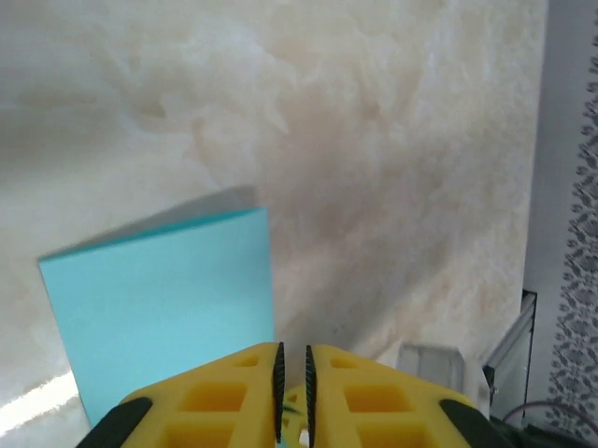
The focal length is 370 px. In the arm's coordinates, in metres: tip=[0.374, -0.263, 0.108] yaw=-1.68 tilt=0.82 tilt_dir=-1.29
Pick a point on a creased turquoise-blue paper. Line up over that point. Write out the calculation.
Creased turquoise-blue paper: at (156, 303)
Going straight down, the gripper lands at: (145, 278)
Offset right in the image: about 0.004 m
Offset up in the image: about -0.013 m
Image right, in the arm's axes = (cos(yaw), sin(yaw)) = (cos(-1.68), sin(-1.68)) = (-0.109, -0.994)
Image up, in the arm's axes = (-sin(yaw), cos(yaw)) = (0.994, -0.109)
Move = offset right * image right + offset up * image up = 0.004 * (-0.109, -0.994) + (-0.013) * (0.994, -0.109) = (-0.013, -0.003) m
New position = tip + move = (0.374, -0.263) + (-0.013, -0.003) = (0.361, -0.266) m
Distance to move = sqrt((-0.013)^2 + (-0.003)^2) = 0.013 m
Lined up before moving (within 0.02 m)? 0.013 < 0.02, so yes
